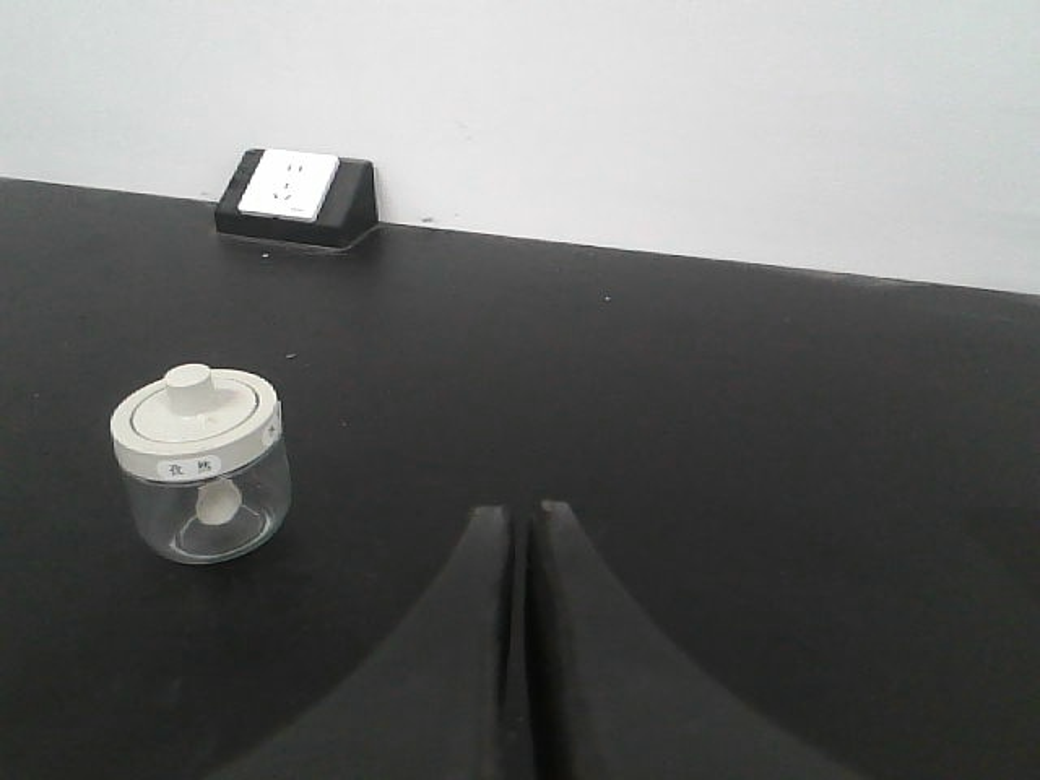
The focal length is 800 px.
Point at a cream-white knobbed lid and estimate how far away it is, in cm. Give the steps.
Location: (203, 421)
Opposite edges: (195, 364), (195, 480)
Span in the image = 480 - 364 = 116 px
Real span ≈ 6.0 cm
Distance = focal length · real span / span in the image = 800 · 6.0 / 116 = 41.4 cm
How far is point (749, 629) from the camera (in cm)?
40.0
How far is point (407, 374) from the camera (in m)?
0.604
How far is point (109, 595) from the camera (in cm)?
40.7
